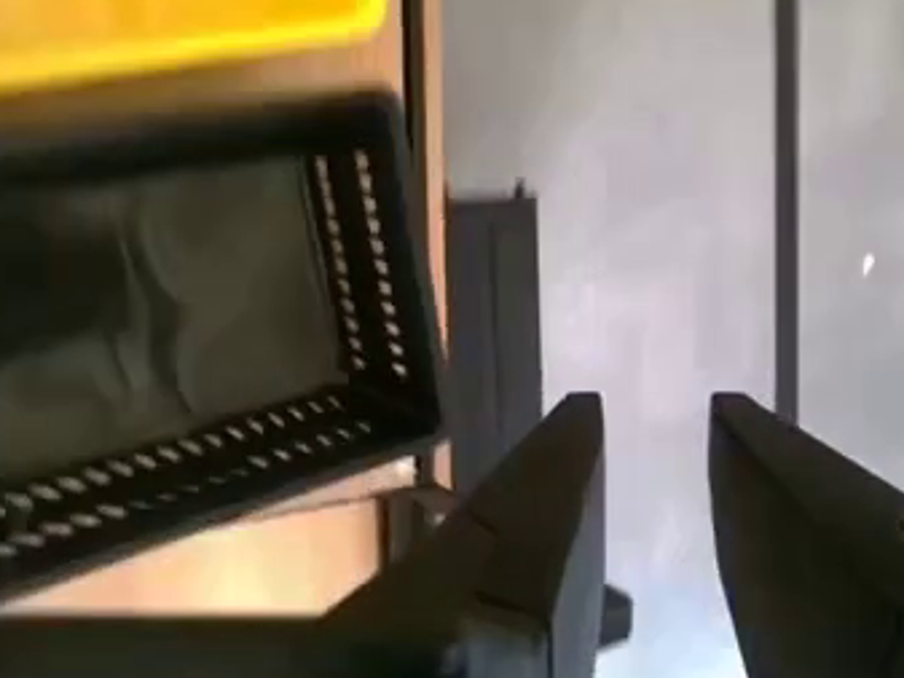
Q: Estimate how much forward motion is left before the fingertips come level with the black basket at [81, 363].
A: Roughly 16 cm.
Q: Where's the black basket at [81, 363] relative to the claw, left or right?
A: It's left for the black basket at [81, 363].
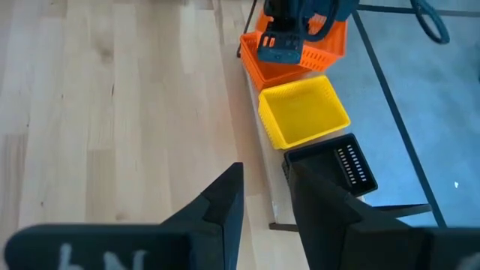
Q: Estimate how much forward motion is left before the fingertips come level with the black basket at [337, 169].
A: Roughly 35 cm.
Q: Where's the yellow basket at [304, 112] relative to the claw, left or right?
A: It's right for the yellow basket at [304, 112].
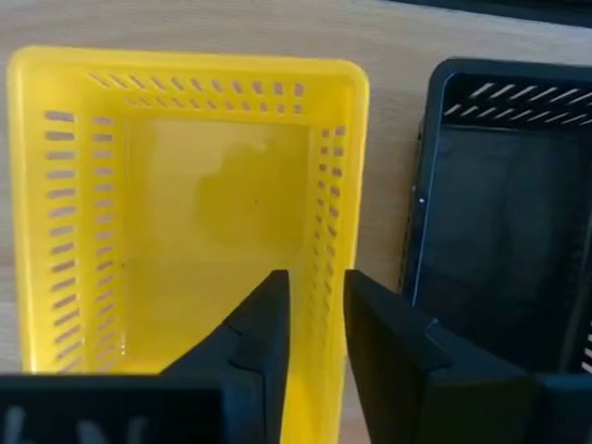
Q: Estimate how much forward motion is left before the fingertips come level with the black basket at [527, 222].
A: Roughly 8 cm.
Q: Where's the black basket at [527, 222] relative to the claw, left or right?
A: It's right for the black basket at [527, 222].
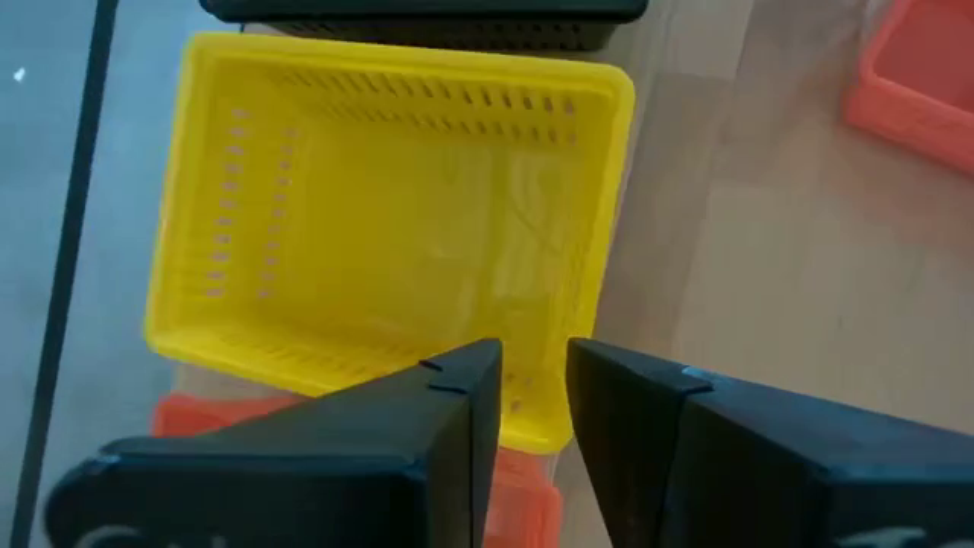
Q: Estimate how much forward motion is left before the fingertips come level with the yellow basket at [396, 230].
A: Roughly 13 cm.
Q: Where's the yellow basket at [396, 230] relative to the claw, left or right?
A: It's left for the yellow basket at [396, 230].
